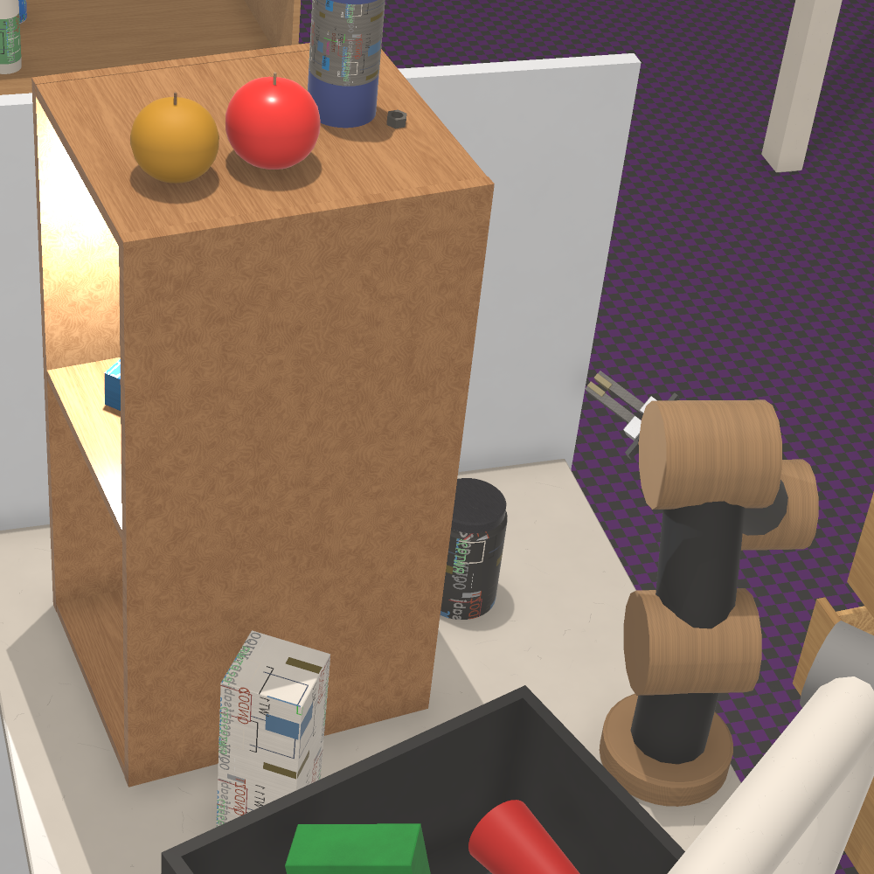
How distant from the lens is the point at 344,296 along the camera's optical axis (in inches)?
64.89

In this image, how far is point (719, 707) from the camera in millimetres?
2957

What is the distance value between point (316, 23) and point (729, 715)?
159.7cm

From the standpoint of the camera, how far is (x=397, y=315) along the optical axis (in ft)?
5.53

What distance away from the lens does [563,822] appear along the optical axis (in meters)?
1.82

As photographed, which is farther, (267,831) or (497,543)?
(497,543)

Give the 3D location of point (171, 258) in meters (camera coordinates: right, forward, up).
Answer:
(-0.207, 1.552, 0.140)

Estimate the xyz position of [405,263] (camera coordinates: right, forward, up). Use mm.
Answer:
(-27, 1653, 144)

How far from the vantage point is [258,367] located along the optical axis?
1656mm

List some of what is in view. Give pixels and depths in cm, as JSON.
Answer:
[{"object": "nut", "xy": [396, 119], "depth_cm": 169.3}]

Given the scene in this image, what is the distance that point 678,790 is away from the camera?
1.94 m

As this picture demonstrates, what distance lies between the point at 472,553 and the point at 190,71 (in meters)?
0.60

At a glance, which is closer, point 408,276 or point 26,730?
point 408,276

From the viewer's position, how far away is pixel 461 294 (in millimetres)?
1701

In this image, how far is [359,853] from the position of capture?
1644 millimetres

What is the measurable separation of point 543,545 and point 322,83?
2.431 ft

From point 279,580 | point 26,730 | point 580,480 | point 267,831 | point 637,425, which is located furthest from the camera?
point 580,480

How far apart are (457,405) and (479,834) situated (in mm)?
382
